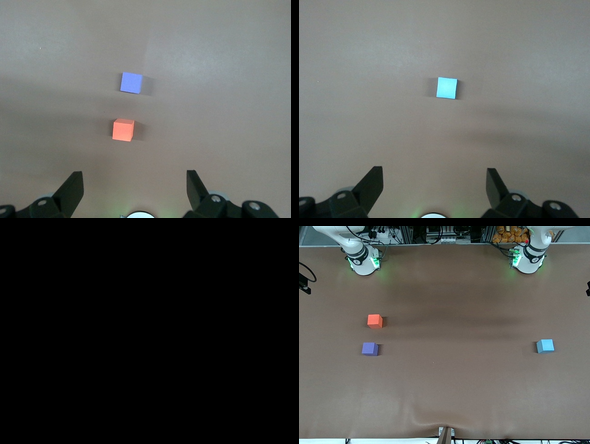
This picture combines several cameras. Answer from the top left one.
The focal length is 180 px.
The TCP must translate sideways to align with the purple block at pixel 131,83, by 35 millimeters to the left.
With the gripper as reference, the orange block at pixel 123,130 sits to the left.
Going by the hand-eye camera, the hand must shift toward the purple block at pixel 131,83 up.
